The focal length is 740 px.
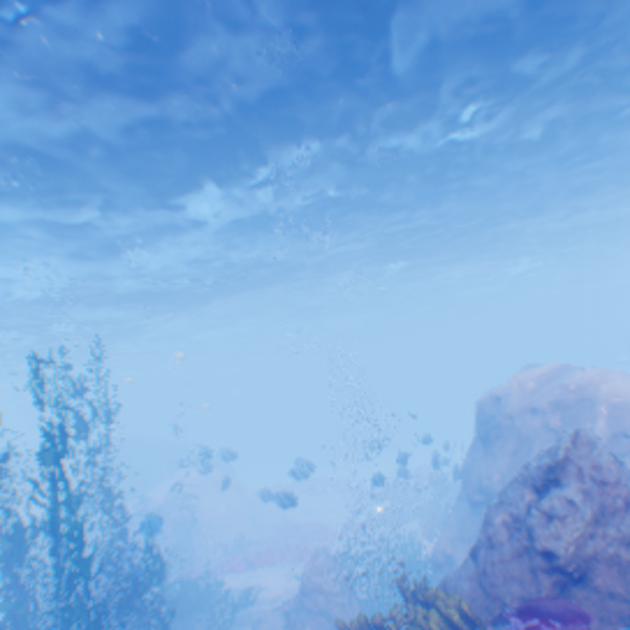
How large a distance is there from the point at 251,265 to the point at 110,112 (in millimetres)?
17768

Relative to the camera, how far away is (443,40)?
15621 millimetres

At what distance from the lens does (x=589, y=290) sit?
78.1 metres

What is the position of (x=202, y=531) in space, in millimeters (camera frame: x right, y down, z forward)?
(-5030, 9993, 33743)

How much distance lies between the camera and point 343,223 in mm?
29403

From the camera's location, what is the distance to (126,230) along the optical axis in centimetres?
2503

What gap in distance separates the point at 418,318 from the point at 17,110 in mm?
59382

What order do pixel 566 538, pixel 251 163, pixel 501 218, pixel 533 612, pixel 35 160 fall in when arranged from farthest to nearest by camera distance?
pixel 501 218 → pixel 251 163 → pixel 35 160 → pixel 566 538 → pixel 533 612

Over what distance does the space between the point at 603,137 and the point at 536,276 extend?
1348 inches

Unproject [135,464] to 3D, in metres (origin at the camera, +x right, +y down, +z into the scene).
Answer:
(-10.82, 9.29, 45.73)

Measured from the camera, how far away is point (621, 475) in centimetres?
915

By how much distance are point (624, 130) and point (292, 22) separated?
47.8ft

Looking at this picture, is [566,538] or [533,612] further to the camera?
[566,538]

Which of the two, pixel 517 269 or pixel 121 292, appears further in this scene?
pixel 517 269

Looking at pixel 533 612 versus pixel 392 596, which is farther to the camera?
pixel 392 596

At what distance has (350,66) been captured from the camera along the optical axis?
52.7ft

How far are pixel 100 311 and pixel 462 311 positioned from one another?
4412 centimetres

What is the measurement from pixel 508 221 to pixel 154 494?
21284 millimetres

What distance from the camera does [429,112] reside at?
19.4 metres

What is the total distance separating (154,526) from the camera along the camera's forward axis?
51.5 ft

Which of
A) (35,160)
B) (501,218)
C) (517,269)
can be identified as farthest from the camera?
(517,269)

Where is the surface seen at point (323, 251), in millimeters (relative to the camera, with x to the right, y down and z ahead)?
(485, -2765, 33742)

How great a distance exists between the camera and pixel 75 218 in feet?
75.1
